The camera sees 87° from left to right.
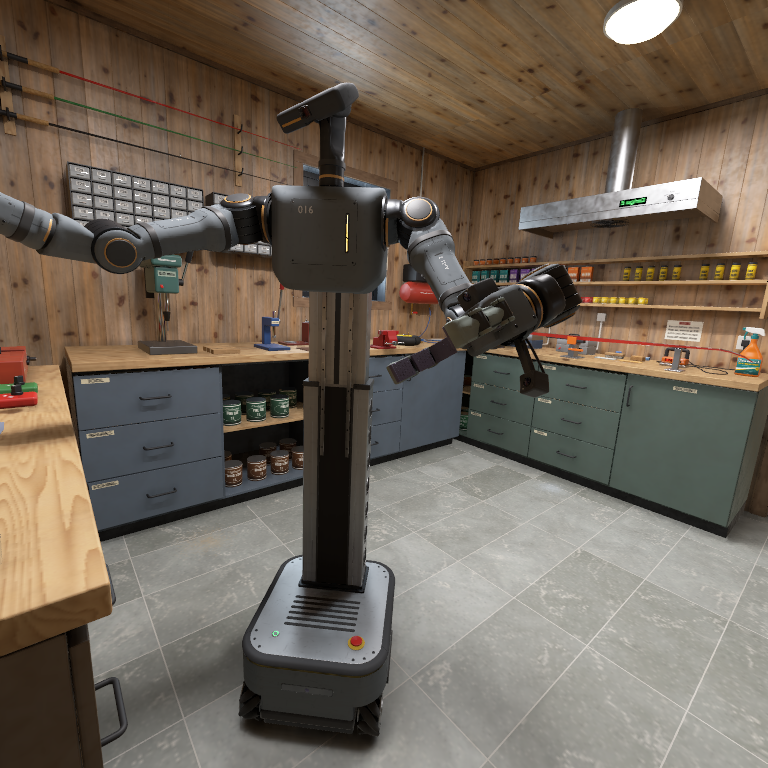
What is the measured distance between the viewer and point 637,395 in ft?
7.95

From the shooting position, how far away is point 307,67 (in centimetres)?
231.4

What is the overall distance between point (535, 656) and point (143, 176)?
2.90m

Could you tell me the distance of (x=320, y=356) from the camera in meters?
1.18

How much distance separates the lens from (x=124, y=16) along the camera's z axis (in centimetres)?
196.1

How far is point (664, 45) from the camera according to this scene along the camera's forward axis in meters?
1.98

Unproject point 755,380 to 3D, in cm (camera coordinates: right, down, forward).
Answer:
(194.6, -1.8, 209.5)

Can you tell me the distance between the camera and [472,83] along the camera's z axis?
7.861 feet

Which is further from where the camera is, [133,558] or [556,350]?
[556,350]

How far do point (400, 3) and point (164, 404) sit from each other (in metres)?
2.13

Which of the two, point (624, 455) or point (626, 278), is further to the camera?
point (626, 278)

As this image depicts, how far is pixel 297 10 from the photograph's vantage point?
6.116 ft

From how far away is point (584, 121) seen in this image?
9.188ft

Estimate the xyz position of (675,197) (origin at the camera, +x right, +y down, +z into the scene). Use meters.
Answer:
(1.656, -1.059, 2.271)

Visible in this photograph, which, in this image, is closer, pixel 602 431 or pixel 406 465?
pixel 602 431

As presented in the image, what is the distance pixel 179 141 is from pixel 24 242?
2.01 metres

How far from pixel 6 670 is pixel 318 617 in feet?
3.10

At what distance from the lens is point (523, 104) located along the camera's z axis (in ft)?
8.56

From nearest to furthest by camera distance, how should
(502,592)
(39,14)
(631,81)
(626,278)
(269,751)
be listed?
(269,751) < (502,592) < (39,14) < (631,81) < (626,278)

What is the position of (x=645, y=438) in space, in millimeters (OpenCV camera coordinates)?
(1576, 329, 2410)

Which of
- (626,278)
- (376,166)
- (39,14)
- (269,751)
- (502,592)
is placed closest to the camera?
(269,751)

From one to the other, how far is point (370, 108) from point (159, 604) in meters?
3.11

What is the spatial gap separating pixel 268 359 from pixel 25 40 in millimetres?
1784
